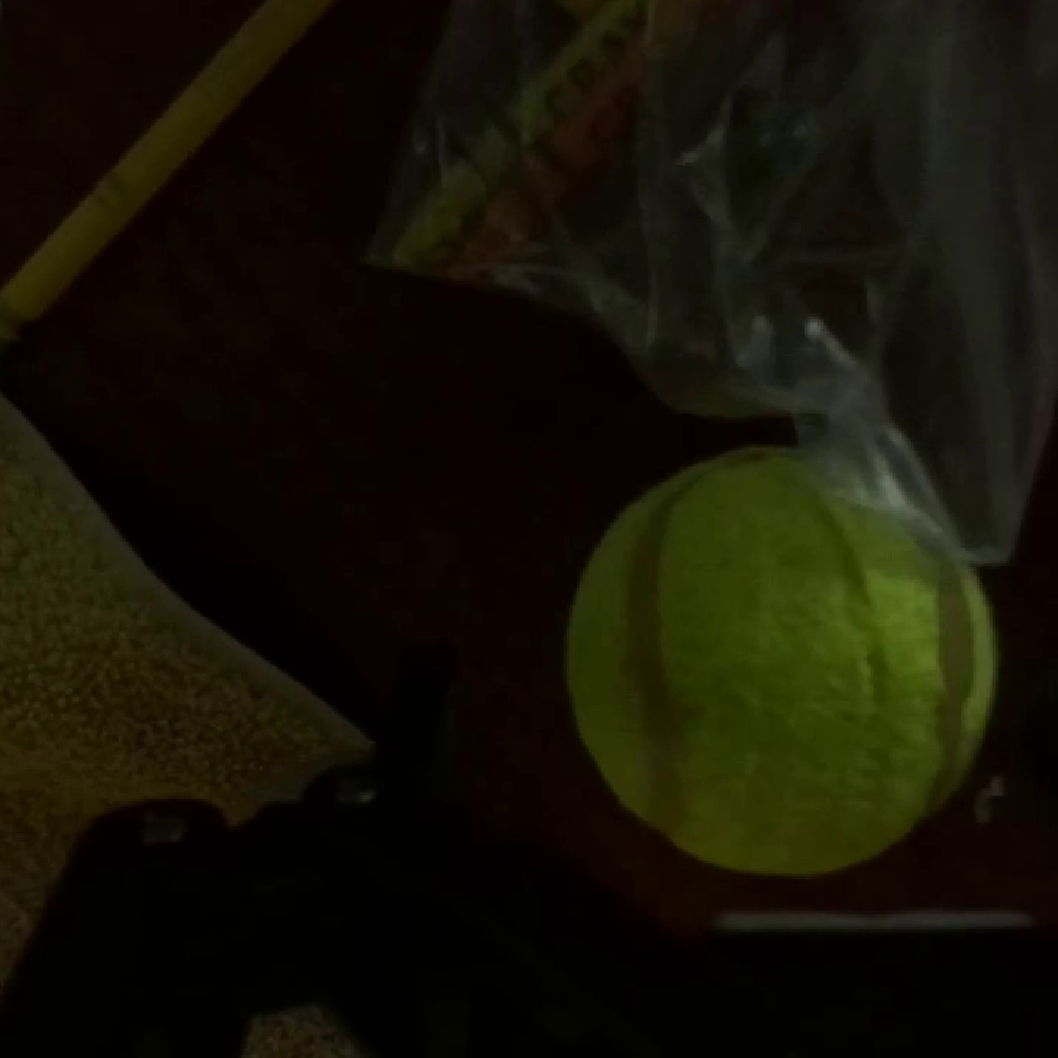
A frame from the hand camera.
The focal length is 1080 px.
Q1. Any idea how wide the tennis ball is? I need it in centimeters. No need to be exact.
A1. 6 cm

